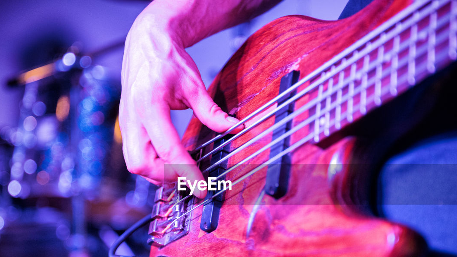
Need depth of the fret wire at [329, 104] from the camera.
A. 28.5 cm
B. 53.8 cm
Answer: A.
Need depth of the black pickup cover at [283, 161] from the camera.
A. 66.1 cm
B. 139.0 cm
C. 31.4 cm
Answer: C.
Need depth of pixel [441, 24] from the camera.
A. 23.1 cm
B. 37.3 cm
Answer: A.
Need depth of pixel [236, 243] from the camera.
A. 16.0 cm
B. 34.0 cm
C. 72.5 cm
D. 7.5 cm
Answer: B.
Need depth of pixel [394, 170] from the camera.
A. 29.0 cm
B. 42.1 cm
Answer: A.
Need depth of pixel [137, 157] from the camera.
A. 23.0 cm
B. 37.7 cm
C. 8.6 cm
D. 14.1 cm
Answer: B.
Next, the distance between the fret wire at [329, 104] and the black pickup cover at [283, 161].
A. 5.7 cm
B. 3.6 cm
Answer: A.
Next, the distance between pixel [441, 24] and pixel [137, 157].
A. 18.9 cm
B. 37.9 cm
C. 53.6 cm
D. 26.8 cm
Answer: D.
